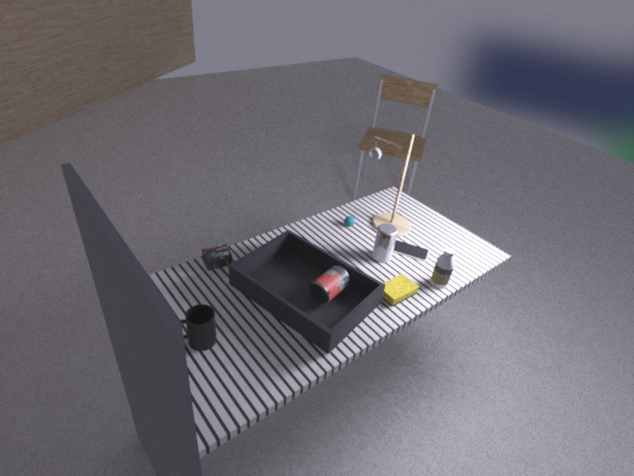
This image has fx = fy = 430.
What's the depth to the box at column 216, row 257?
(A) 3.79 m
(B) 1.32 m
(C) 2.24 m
B
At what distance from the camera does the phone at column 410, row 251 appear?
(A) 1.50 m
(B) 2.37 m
A
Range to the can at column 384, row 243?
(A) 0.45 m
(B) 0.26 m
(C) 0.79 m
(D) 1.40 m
D
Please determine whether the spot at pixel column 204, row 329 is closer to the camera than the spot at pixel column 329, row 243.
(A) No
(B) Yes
B
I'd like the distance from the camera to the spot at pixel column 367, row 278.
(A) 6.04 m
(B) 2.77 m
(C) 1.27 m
C
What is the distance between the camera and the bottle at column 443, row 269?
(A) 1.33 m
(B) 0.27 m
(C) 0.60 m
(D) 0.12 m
A
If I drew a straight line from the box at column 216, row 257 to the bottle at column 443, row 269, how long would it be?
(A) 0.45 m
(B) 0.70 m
B
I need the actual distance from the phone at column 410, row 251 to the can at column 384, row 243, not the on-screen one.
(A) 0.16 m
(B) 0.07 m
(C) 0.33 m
A
